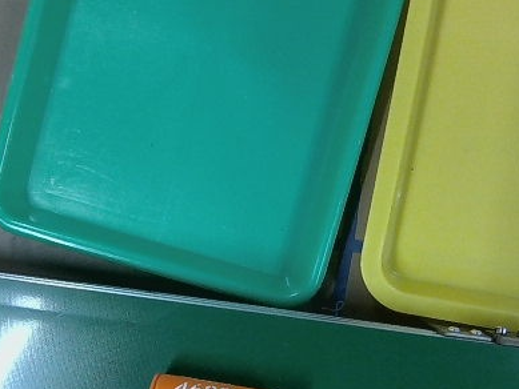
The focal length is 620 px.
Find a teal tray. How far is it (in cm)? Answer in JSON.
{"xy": [188, 107], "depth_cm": 46.0}
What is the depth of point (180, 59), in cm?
45.7
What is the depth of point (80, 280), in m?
0.48
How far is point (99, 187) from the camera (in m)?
0.47
